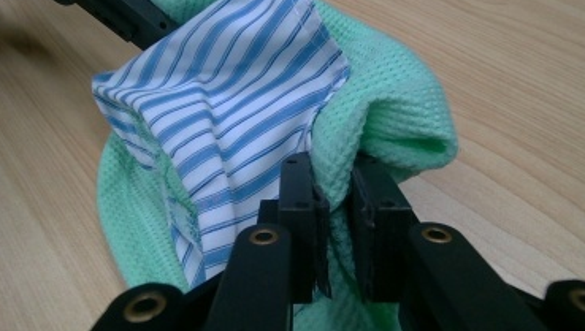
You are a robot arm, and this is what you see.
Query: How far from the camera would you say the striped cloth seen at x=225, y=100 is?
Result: That's 12.5 cm.
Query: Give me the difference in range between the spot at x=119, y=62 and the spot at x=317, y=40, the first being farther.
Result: Roughly 9.2 cm.
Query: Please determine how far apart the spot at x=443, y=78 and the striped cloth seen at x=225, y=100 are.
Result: Around 12.1 cm.
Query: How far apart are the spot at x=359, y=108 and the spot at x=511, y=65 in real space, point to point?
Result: Approximately 14.4 cm.
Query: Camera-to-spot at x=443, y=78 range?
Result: Roughly 18.1 cm.
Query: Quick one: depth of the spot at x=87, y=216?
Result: 15.2 cm from the camera.
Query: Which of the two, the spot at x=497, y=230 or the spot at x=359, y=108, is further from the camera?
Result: My answer is the spot at x=497, y=230.
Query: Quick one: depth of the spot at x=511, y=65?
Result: About 18.3 cm.
